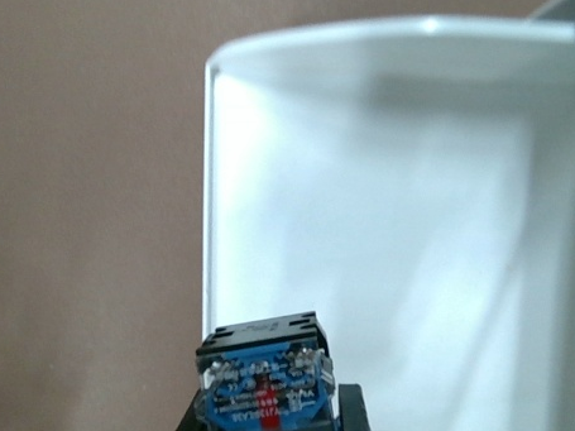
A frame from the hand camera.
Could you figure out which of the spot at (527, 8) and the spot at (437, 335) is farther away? Between the spot at (437, 335) and the spot at (527, 8), the one that lies farther from the camera is the spot at (527, 8).
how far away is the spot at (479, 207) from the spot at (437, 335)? The real-world distance between the spot at (437, 335) and the spot at (479, 207) is approximately 0.059 m.
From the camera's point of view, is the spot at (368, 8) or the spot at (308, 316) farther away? As for the spot at (308, 316) and the spot at (368, 8), the farther away is the spot at (368, 8).
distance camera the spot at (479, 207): Along the camera's viewing axis, the spot at (479, 207) is 0.207 m out.
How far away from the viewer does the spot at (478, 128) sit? From the lens, the spot at (478, 128) is about 0.205 m away.
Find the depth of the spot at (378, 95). The distance from the camera to the spot at (378, 95) comes out to 0.204 m.
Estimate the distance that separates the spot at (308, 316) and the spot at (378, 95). The direct distance between the spot at (308, 316) and the spot at (378, 95) works out to 0.102 m.
